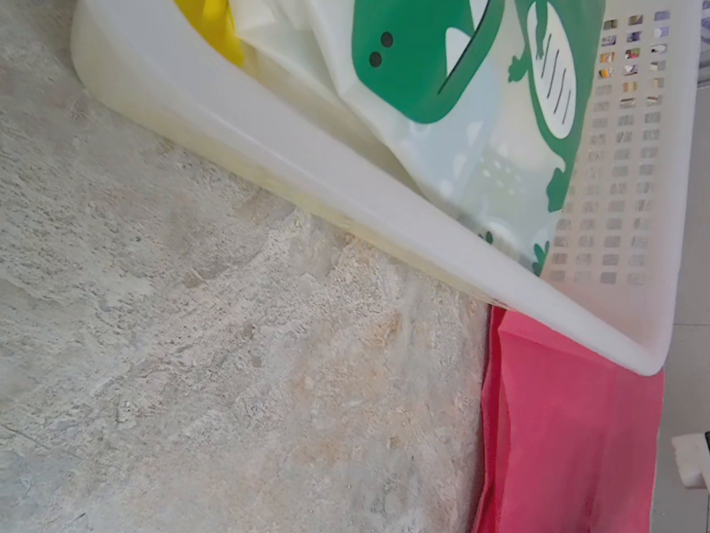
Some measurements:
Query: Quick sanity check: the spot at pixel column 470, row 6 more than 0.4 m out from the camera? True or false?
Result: False.
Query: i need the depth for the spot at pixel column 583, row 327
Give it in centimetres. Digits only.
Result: 22.7
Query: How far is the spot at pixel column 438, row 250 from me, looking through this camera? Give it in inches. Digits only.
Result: 6.0
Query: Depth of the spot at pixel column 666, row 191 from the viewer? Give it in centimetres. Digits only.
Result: 33.7
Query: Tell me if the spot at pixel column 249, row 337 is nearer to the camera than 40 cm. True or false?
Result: True.
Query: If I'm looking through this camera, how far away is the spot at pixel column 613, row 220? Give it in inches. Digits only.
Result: 13.7
